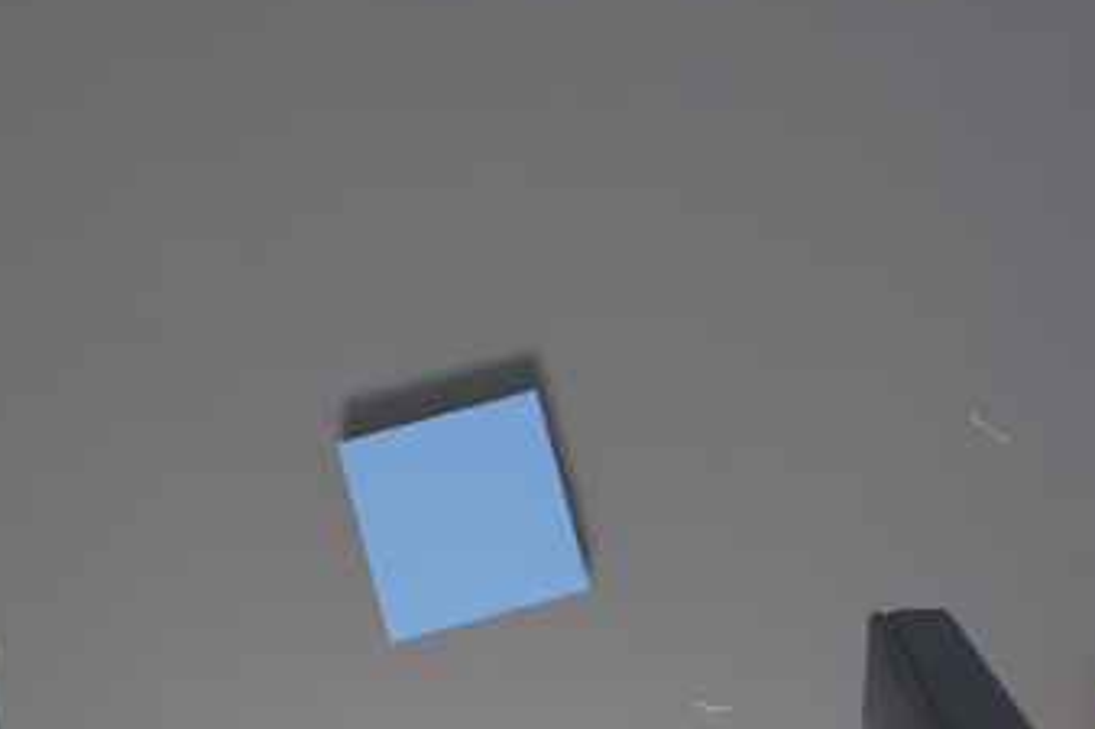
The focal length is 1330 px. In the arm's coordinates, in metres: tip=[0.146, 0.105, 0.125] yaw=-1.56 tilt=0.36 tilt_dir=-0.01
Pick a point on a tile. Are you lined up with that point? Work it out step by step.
Tile: at (464, 516)
Where the gripper would land: (480, 478)
Gap right in the picture ~ -0.004 m
Gap up in the picture ~ -0.009 m
Picture right, in the arm's axes = (cos(yaw), sin(yaw)) = (cos(-1.56), sin(-1.56)) = (0.011, -1.000)
Picture up, in the arm's axes = (-sin(yaw), cos(yaw)) = (1.000, 0.011)
Move = gap right * picture right + gap up * picture up = -0.004 * (0.011, -1.000) + (-0.009) * (1.000, 0.011) = (-0.009, 0.004) m
Target = tip + move = (0.146, 0.105) + (-0.009, 0.004) = (0.137, 0.109) m
Length of the move = sqrt((-0.009)**2 + 0.004**2) = 0.010 m
Lined up (within 0.02 m)? 0.010 < 0.02, so yes
